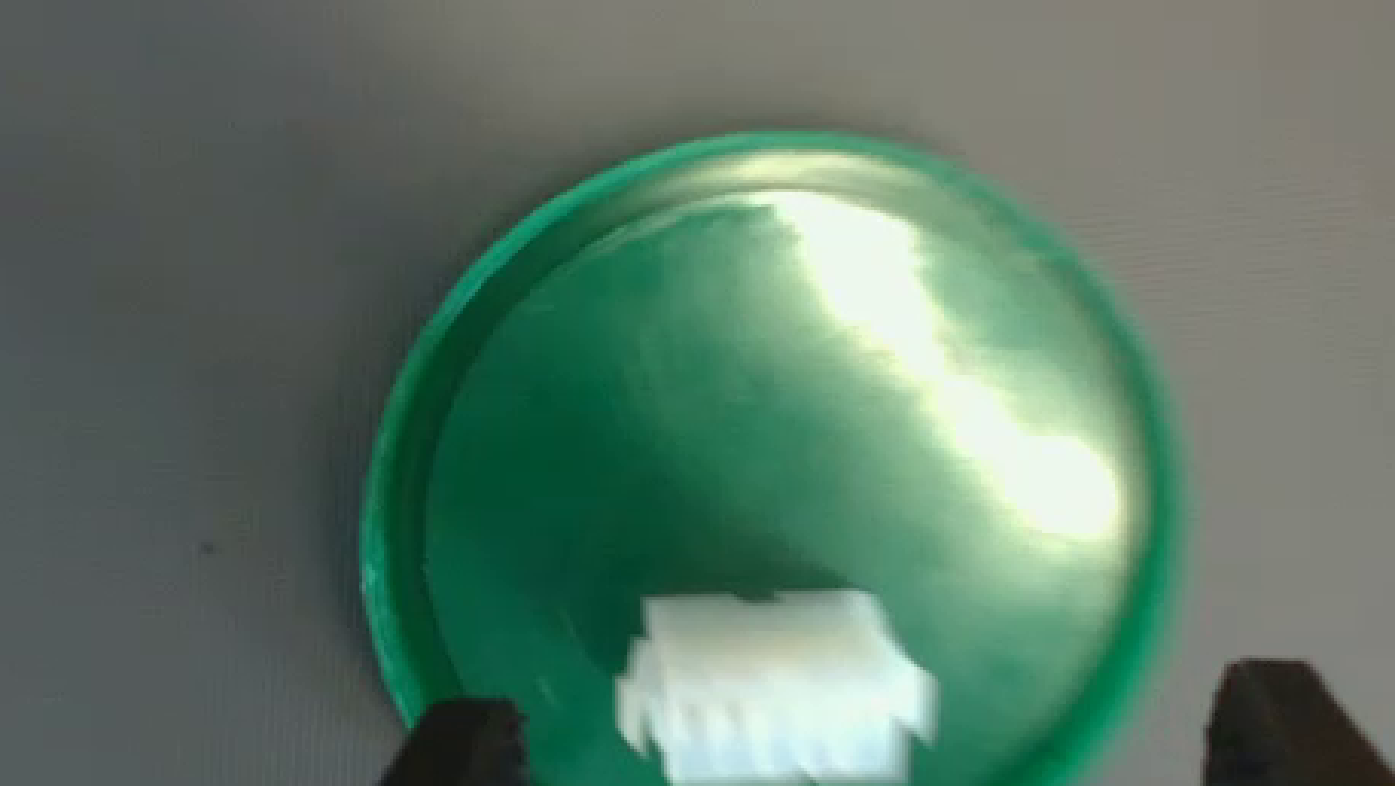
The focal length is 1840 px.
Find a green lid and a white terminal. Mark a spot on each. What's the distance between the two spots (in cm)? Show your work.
Green lid: at (805, 318), depth ≈ 20.0 cm
White terminal: at (775, 699), depth ≈ 19.7 cm
Gap across the image ≈ 4.1 cm
Depth gap = 20.0 − 19.7 = 0.3 cm
Distance = √(gap across the image² + depth gap²) = √(4.1² + 0.3²) = 4.1 cm
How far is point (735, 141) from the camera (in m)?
0.193
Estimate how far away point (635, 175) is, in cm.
19.3
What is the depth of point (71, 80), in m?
0.189
